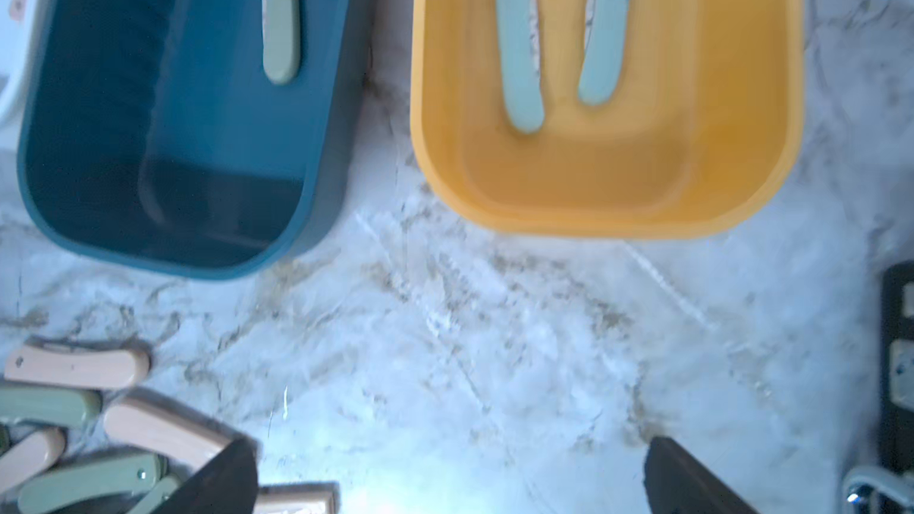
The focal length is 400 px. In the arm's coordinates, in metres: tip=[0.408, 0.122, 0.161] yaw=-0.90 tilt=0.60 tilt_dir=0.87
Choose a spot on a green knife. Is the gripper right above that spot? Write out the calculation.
Green knife: pixel (130, 473)
Where the gripper would land: (487, 356)
Offset right in the picture ≈ -0.218 m
Offset up in the picture ≈ -0.071 m
Picture right, in the arm's axes = (cos(yaw), sin(yaw)) = (cos(-0.90), sin(-0.90)) = (0.622, -0.783)
Picture up, in the arm's axes = (-sin(yaw), cos(yaw)) = (0.783, 0.622)
Move = offset right × picture right + offset up × picture up = -0.218 × (0.622, -0.783) + (-0.071) × (0.783, 0.622) = (-0.191, 0.127) m
Target = tip + move = (0.408, 0.122) + (-0.191, 0.127) = (0.217, 0.249) m
Length of the move = √((-0.191)² + 0.127²) = 0.229 m
Lined up (within 0.02 m)? 0.229 ≥ 0.02, so no
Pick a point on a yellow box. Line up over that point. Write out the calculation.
Yellow box: pixel (669, 163)
Where the gripper would land: (487, 356)
Offset right in the picture ≈ 0.103 m
Offset up in the picture ≈ 0.103 m
Picture right, in the arm's axes = (cos(yaw), sin(yaw)) = (cos(-0.90), sin(-0.90)) = (0.622, -0.783)
Picture up, in the arm's axes = (-sin(yaw), cos(yaw)) = (0.783, 0.622)
Move = offset right × picture right + offset up × picture up = 0.103 × (0.622, -0.783) + 0.103 × (0.783, 0.622) = (0.145, -0.017) m
Target = tip + move = (0.408, 0.122) + (0.145, -0.017) = (0.553, 0.105) m
Length of the move = √(0.145² + (-0.017)²) = 0.146 m
Lined up to begin with (within 0.02 m)? 0.146 ≥ 0.02, so no
